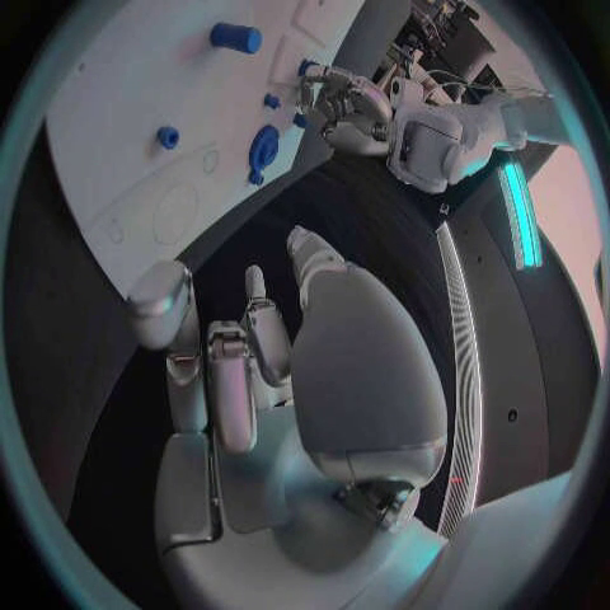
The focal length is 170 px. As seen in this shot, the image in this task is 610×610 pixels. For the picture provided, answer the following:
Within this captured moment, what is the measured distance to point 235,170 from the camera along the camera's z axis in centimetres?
20.4

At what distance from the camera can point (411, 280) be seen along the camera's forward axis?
3.895 feet

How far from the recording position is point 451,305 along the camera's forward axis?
1419mm

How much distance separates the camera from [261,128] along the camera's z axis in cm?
18.8

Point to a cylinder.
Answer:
[234,36]

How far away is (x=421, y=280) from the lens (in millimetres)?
1277

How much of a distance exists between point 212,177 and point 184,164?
0.169 feet

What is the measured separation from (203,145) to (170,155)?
0.132 ft

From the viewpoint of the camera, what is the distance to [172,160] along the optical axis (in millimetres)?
105

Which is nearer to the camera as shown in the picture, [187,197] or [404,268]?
[187,197]

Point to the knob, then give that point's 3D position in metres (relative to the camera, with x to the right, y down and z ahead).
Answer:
[264, 145], at (-0.050, -0.183, 0.202)

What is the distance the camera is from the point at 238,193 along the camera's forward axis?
0.248 metres

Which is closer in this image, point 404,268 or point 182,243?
point 182,243

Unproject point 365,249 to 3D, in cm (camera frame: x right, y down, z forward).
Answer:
(42.7, -28.9, 104.9)

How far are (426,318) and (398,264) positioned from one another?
39.6 centimetres

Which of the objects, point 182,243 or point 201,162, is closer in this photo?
point 201,162

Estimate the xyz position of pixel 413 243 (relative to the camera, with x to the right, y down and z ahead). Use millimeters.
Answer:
(1184, -514, 1510)

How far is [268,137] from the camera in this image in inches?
7.78

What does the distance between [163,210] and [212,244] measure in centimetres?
15.0
